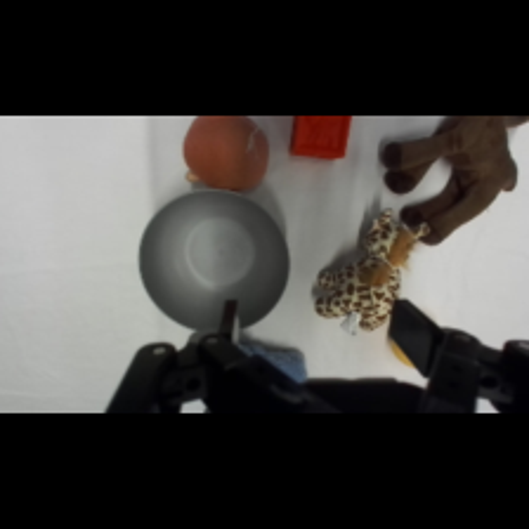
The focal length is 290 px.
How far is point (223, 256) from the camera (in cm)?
38.2
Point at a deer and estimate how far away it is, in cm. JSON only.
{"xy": [466, 166], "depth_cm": 31.8}
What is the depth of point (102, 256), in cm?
38.3
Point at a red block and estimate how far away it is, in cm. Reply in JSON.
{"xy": [319, 135], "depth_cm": 30.2}
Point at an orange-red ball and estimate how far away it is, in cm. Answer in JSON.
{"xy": [225, 149], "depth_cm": 27.8}
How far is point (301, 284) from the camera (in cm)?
39.8
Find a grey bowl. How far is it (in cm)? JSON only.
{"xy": [213, 253], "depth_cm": 38.0}
